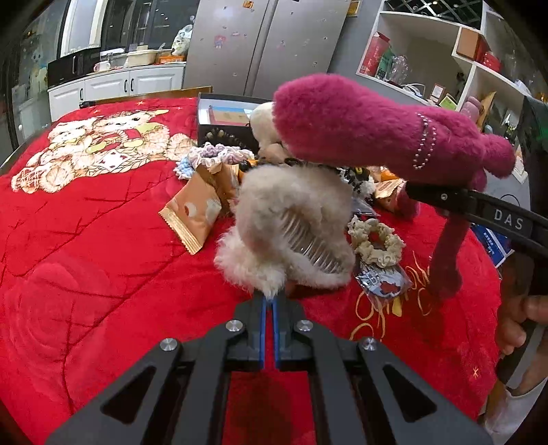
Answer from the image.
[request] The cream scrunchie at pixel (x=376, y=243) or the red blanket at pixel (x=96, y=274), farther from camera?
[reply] cream scrunchie
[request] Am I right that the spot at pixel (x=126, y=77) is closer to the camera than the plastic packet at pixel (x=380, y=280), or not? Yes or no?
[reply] No
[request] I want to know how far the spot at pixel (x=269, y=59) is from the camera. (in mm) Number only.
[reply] 977
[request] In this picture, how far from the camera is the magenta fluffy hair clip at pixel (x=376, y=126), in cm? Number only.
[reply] 9.2
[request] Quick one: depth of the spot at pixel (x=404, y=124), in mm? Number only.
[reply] 89
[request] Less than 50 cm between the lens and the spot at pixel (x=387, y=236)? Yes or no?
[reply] Yes
